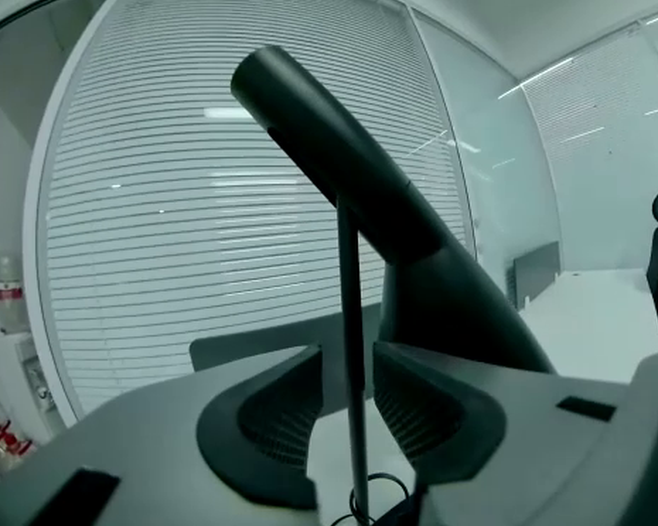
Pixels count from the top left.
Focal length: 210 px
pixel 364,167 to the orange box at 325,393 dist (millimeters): no orange box visible
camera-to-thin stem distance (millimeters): 113
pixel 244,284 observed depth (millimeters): 426
